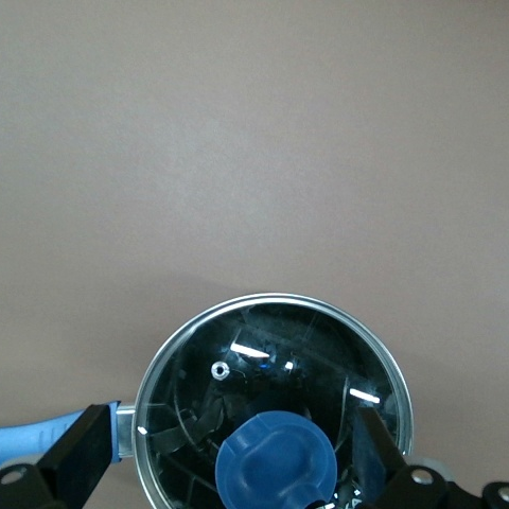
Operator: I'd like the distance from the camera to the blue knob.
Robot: Close to 211 mm.
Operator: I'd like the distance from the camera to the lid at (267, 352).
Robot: Close to 264 mm.
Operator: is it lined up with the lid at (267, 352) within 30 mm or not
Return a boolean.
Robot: True
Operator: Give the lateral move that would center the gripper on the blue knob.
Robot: About 19 mm to the right, I think.
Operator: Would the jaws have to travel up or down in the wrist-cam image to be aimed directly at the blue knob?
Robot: I'd say down.
